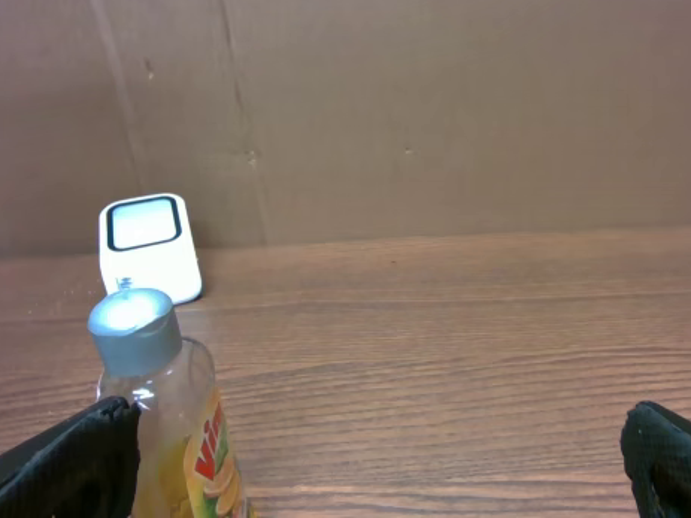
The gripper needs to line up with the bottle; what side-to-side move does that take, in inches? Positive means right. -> -4
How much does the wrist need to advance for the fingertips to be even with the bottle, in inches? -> 3
